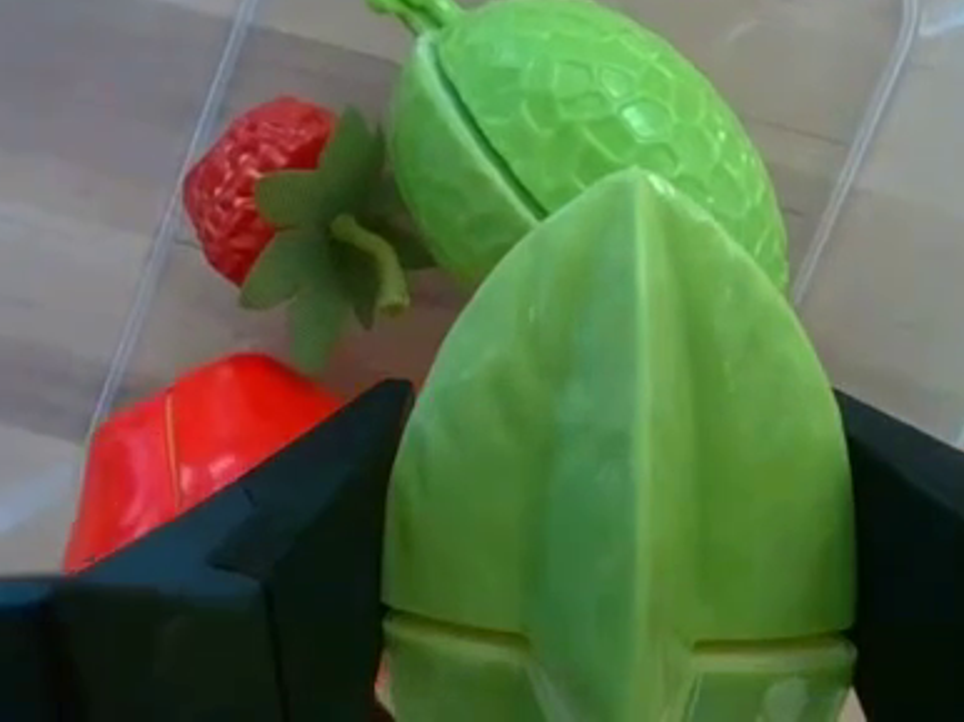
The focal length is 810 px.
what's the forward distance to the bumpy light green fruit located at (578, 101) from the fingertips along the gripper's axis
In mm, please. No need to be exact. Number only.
14
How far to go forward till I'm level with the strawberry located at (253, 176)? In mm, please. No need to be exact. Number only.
21
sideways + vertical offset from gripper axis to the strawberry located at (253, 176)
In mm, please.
50 left and 28 up
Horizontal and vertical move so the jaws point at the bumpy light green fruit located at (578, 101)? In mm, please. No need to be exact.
3 left and 40 up
